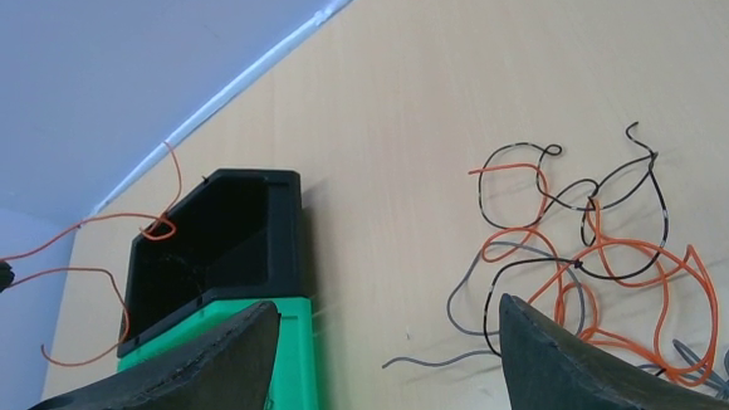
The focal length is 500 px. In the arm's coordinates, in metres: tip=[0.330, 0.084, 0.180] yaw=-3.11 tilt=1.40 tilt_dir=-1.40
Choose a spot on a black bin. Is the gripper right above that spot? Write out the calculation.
Black bin: at (233, 248)
Going straight down, the gripper lands at: (582, 390)
Error right in the picture ~ -0.309 m
Error up in the picture ~ 0.173 m
Picture right, in the arm's axes = (cos(yaw), sin(yaw)) = (cos(-3.11), sin(-3.11)) = (-1.000, -0.032)
Picture up, in the arm's axes = (-sin(yaw), cos(yaw)) = (0.032, -1.000)
Move = error right * picture right + error up * picture up = -0.309 * (-1.000, -0.032) + 0.173 * (0.032, -1.000) = (0.315, -0.163) m
Target = tip + move = (0.330, 0.084) + (0.315, -0.163) = (0.645, -0.079) m
Length of the move = sqrt(0.315**2 + (-0.163)**2) = 0.355 m
Lined up (within 0.02 m)? 0.355 >= 0.02, so no
